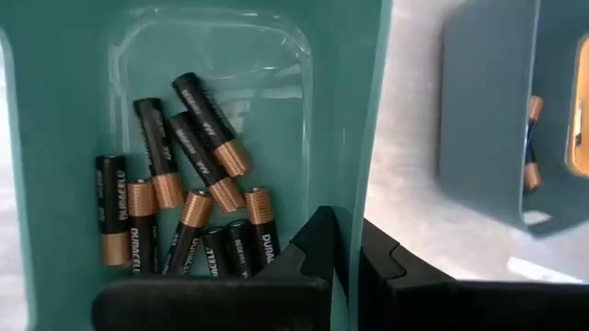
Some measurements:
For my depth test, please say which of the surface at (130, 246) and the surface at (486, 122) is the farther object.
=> surface at (486, 122)
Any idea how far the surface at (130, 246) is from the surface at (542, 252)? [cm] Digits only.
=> 36.7
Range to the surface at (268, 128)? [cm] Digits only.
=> 14.0
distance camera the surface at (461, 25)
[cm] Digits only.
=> 18.0
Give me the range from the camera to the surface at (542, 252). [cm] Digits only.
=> 29.8
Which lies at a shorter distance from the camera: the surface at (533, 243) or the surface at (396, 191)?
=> surface at (396, 191)
